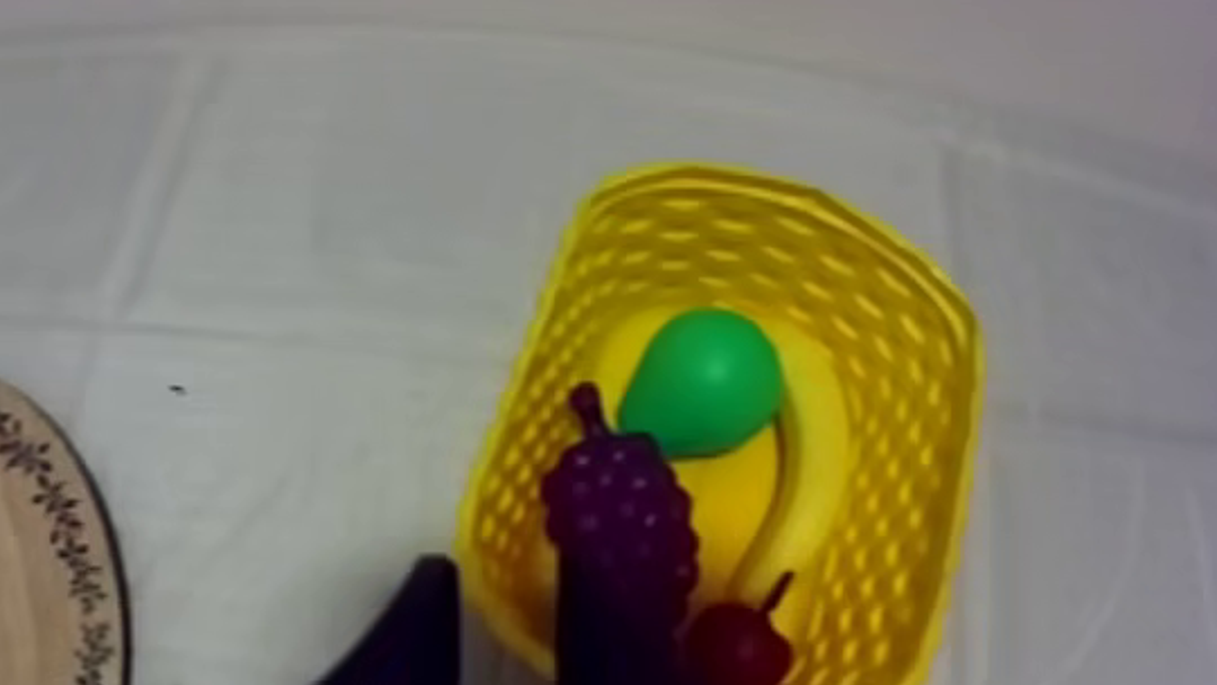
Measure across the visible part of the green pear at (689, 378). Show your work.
Actual span ~ 6.3 cm
Edges: (644, 356), (773, 420)
Span in the image = sqrt((773 - 644)**2 + (420 - 356)**2) = 144 px
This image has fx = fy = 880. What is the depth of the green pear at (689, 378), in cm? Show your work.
Distance from the camera = focal length * actual span / span in the image = 880 * 6.3 / 144 = 38.5 cm
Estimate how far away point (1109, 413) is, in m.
0.423
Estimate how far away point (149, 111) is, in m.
0.467
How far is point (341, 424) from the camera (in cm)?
40.5
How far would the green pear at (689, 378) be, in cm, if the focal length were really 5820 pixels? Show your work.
Distance from the camera = focal length * actual span / span in the image = 5820 * 6.3 / 144 = 254.6 cm
